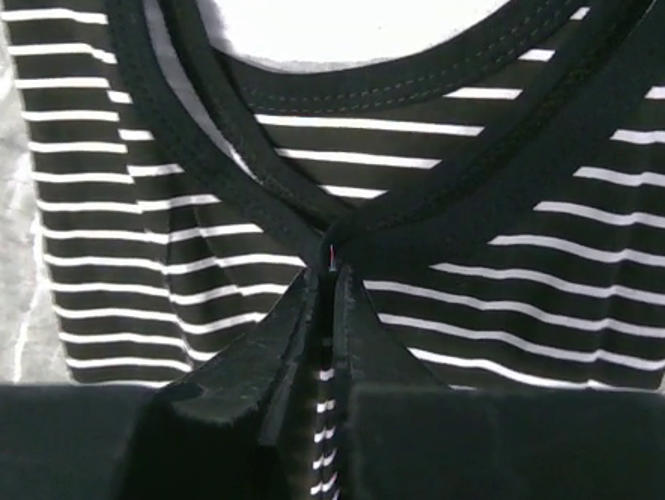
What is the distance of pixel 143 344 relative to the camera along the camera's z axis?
7.99 inches

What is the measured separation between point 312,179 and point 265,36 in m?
0.040

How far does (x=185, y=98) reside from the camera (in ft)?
0.530

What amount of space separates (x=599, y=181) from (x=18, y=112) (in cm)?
17.5

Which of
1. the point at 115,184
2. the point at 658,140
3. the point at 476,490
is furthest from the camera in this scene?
the point at 115,184

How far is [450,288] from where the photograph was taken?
0.534 ft

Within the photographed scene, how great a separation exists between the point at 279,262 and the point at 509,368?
0.237ft

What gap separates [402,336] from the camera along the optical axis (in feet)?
0.324

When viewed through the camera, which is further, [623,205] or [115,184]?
[115,184]

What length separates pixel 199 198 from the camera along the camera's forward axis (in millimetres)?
173

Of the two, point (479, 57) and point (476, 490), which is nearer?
point (476, 490)

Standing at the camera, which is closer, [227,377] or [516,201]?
[227,377]

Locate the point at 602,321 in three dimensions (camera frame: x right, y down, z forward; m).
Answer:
(0.070, 0.019, 0.153)

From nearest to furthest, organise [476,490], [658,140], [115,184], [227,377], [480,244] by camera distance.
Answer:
[476,490] < [227,377] < [658,140] < [480,244] < [115,184]

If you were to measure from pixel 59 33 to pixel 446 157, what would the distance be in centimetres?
11.3

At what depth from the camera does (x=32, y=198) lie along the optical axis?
7.94 inches

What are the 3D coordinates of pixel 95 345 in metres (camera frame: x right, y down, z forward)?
(-0.081, 0.032, 0.206)

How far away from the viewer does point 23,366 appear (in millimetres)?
239

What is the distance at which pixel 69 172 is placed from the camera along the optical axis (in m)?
0.181

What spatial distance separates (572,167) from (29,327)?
0.657 feet

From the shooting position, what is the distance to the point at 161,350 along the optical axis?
20.4 centimetres

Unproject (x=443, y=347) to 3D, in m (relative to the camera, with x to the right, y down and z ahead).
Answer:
(0.032, 0.028, 0.172)
